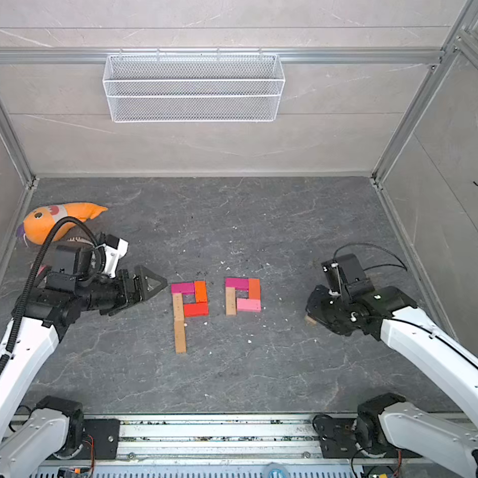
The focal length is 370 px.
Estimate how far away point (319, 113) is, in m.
1.087
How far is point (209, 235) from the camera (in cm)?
107.9
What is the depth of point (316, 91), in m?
1.036
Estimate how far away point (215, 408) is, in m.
0.793
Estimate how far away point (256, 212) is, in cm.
114.0
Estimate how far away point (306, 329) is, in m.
0.906
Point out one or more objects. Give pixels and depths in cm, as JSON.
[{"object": "dark orange block", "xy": [254, 287], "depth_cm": 96.5}, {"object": "red block", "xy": [199, 307], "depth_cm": 93.4}, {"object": "pink block", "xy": [243, 305], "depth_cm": 92.8}, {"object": "white wire basket", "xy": [172, 95], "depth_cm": 95.2}]
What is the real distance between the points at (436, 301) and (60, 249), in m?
0.991
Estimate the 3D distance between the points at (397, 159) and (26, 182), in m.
1.231
